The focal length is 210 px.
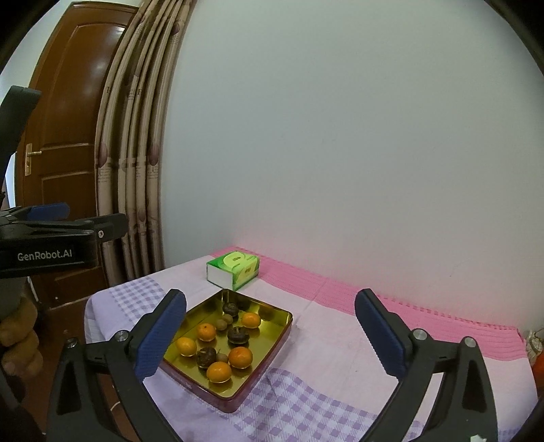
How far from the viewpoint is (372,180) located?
1.689 ft

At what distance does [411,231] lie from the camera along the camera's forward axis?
1.563ft

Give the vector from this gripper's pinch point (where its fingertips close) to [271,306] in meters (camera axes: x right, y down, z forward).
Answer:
(-0.001, 0.120, 0.286)

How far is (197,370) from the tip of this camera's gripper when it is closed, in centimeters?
27.6

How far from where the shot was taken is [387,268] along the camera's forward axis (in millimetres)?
532

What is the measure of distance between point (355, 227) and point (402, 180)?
19.3cm

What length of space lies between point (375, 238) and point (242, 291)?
0.397m

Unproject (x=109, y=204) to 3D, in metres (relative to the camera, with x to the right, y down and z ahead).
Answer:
(-0.896, -0.149, 0.902)

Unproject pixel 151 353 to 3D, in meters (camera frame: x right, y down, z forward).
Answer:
(-0.049, 0.050, 0.065)

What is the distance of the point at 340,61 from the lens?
465mm

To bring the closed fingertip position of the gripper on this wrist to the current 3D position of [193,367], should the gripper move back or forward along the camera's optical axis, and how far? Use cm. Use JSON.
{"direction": "forward", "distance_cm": 15.2}

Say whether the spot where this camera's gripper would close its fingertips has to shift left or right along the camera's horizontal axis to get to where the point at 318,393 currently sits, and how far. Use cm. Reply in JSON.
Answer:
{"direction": "right", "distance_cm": 7.5}

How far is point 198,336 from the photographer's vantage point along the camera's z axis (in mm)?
339

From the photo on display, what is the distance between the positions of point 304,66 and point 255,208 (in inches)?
21.49

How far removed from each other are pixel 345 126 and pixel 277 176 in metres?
0.276

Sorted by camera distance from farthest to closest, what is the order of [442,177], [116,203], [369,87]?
[116,203] → [369,87] → [442,177]

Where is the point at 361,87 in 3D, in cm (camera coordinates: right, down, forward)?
(26.2, -41.5, 45.9)

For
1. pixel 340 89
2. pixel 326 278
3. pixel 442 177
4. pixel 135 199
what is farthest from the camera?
pixel 135 199

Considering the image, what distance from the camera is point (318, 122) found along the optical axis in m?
0.561

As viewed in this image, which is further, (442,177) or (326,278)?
(326,278)

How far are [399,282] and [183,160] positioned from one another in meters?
1.071

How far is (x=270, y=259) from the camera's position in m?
0.748

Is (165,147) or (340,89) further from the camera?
(165,147)

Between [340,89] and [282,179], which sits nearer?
[340,89]

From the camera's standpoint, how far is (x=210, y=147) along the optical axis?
2.735 feet

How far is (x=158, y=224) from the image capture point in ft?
3.927

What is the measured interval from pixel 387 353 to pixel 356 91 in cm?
64.0
